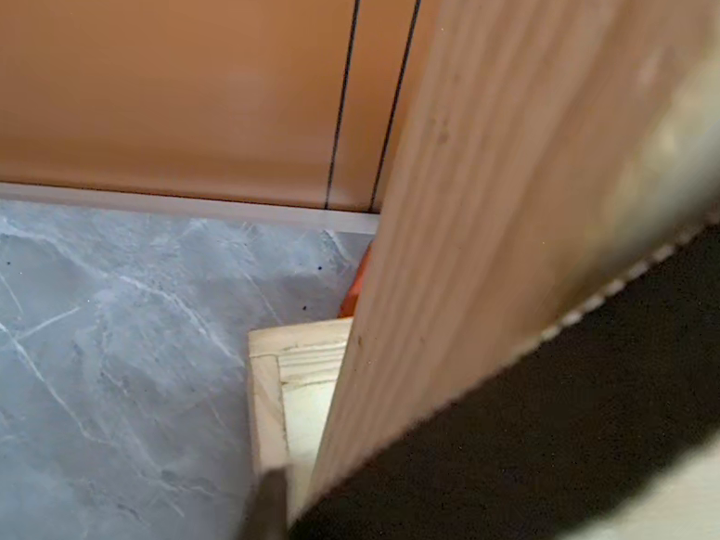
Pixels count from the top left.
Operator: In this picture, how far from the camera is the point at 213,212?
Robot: 48.8 cm
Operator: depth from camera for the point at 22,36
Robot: 38.3 cm
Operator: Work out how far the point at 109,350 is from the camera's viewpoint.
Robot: 41.2 cm
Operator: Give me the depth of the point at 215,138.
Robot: 45.9 cm
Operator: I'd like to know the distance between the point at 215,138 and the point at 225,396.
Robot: 17.4 cm
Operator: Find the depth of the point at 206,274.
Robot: 45.2 cm
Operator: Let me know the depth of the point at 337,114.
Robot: 44.2 cm
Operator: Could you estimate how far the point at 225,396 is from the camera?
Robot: 40.8 cm
